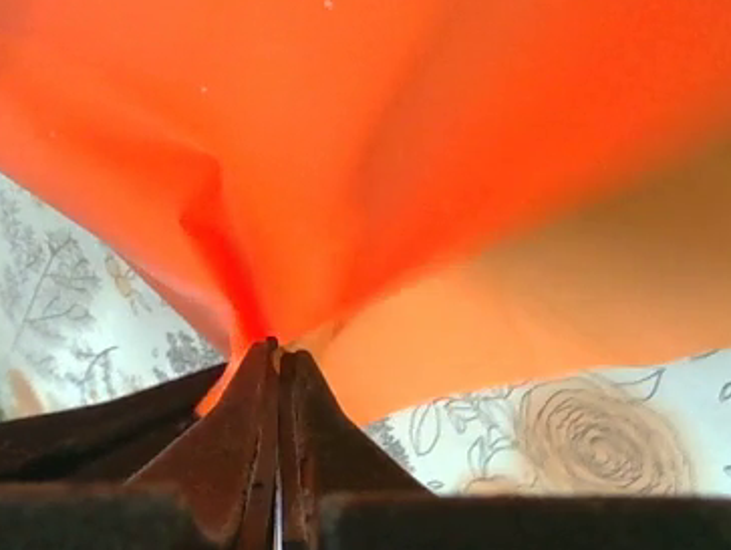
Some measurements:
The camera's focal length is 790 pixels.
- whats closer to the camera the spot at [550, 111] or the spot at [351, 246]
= spot at [550, 111]
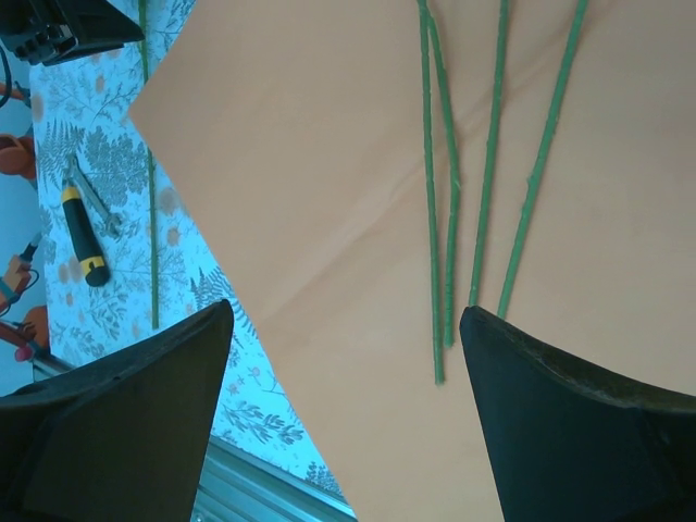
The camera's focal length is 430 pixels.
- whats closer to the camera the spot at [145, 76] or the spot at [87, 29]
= spot at [87, 29]
